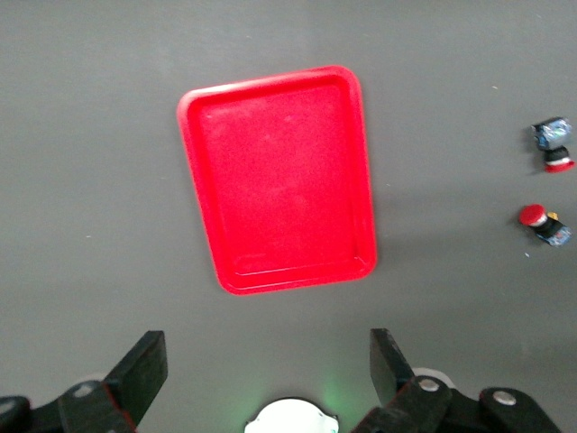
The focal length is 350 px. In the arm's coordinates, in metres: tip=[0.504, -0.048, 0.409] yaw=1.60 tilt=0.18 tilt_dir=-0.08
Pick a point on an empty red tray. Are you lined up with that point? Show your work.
Empty red tray: at (279, 180)
Spot straight below the gripper: (289, 189)
Offset right in the picture ~ -0.017 m
Offset up in the picture ~ 0.015 m
Picture right, in the arm's axes = (cos(yaw), sin(yaw)) = (cos(1.60), sin(1.60)) = (-0.029, 1.000)
Picture up, in the arm's axes = (-sin(yaw), cos(yaw)) = (-1.000, -0.029)
Move = offset right * picture right + offset up * picture up = -0.017 * (-0.029, 1.000) + 0.015 * (-1.000, -0.029) = (-0.015, -0.017) m
New position = tip + move = (0.504, -0.048) + (-0.015, -0.017) = (0.489, -0.065) m
Length of the move = sqrt((-0.015)**2 + (-0.017)**2) = 0.023 m
Lined up (within 0.02 m)? 0.023 >= 0.02, so no
